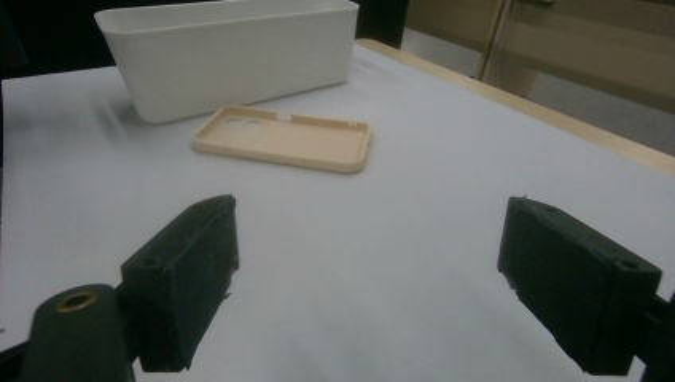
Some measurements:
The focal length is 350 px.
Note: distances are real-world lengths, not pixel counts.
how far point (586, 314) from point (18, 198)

36.0 cm.

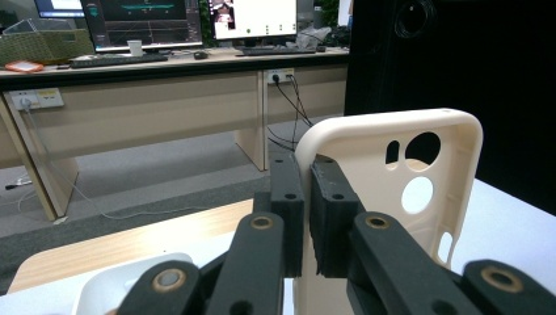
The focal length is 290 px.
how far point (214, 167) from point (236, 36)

90.6 cm.

